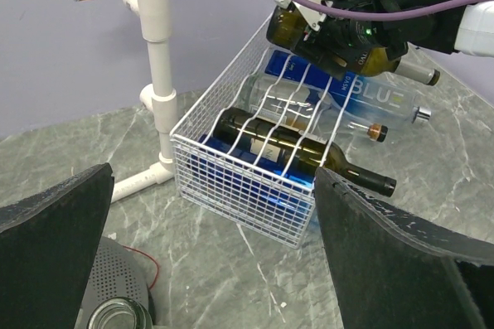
[request] If the photo were cut vertically halfway between the dark bottle at (291,151) and the grey perforated disc at (113,283), would the grey perforated disc at (113,283) be on the left or right piece?
[reply] left
[request] To open up the sideways distance to the grey perforated disc at (113,283), should the arm shift right or left as seen by the wrist camera?
[reply] right
[request] Suppose the photo is turned upside down. Does the grey perforated disc at (113,283) end up nearer the bottom than the dark bottle at (291,151)?
[reply] no
[request] Which sideways direction, left or right, would not bring the gripper nearer to the dark bottle at (291,151) as the camera sees it?
[reply] left
